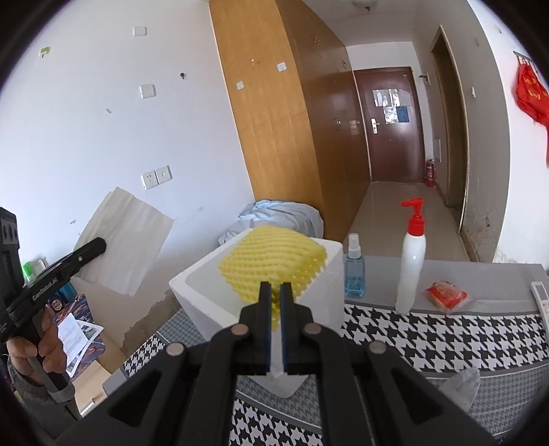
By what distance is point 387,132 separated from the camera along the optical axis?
2.864m

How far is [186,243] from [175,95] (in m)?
0.944

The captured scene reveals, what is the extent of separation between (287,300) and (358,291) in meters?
0.324

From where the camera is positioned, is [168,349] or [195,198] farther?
[195,198]

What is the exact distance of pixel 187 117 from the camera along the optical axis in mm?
1094

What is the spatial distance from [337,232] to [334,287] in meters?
1.556

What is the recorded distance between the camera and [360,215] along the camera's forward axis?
2334 mm

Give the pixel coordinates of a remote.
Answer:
(540, 297)

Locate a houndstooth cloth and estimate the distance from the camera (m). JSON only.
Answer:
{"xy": [429, 340], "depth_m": 0.235}

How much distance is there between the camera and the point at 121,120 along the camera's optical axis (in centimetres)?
75.4

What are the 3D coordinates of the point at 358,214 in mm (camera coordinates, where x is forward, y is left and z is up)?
(2392, -1003, 229)

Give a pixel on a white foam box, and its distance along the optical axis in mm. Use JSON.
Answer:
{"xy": [206, 305], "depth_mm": 207}

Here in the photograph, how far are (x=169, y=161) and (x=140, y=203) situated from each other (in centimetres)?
101.0

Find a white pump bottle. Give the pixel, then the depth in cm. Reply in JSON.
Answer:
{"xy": [412, 261], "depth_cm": 25.7}

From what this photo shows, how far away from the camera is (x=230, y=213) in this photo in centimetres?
150.2

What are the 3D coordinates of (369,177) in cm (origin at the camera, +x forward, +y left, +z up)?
(333.0, -166.2, 98.2)

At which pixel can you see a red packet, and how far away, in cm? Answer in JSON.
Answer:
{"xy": [446, 295], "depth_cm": 27.1}

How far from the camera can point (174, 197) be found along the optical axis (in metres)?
1.113

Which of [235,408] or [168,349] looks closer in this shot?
[168,349]

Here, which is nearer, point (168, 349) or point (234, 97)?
point (168, 349)

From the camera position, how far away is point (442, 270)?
34.9 cm

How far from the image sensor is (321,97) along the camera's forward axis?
136.5cm

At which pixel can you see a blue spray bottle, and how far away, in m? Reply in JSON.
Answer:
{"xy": [354, 266], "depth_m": 0.349}
